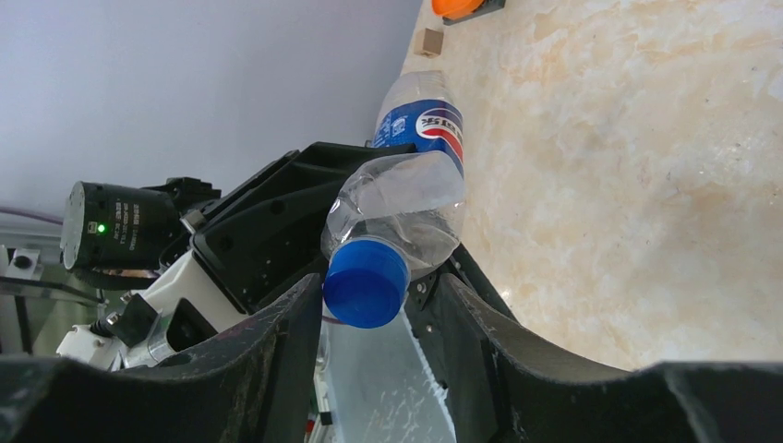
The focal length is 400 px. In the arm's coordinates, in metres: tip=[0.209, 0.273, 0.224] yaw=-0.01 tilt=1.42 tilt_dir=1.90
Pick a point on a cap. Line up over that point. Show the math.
Cap: at (367, 282)
Going straight down, the gripper lands at: (707, 308)
Offset right in the picture ≈ 0.015 m (as if seen from straight overhead; perspective puts the point's pixel left of the landing spot)
Offset up in the picture ≈ -0.005 m (as if seen from straight overhead; perspective puts the point's pixel above the landing spot)
Picture right, in the arm's axes = (cos(yaw), sin(yaw)) = (cos(-0.01), sin(-0.01)) = (1.000, -0.010)
Picture up, in the arm's axes = (-sin(yaw), cos(yaw)) = (0.010, 1.000)
Move = offset right × picture right + offset up × picture up = 0.015 × (1.000, -0.010) + (-0.005) × (0.010, 1.000) = (0.015, -0.005) m
Target = tip + move = (0.209, 0.273) + (0.015, -0.005) = (0.224, 0.268) m
Length of the move = √(0.015² + (-0.005)²) = 0.016 m
Lined up before moving (within 0.02 m)? 0.016 < 0.02, so yes
